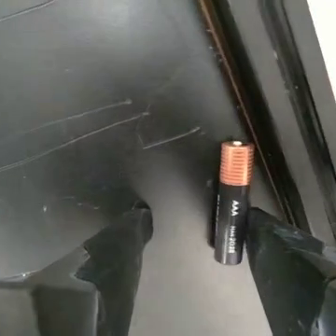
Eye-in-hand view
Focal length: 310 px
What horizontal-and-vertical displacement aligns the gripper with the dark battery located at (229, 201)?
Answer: 13 millimeters right and 11 millimeters up to line up with the dark battery located at (229, 201).
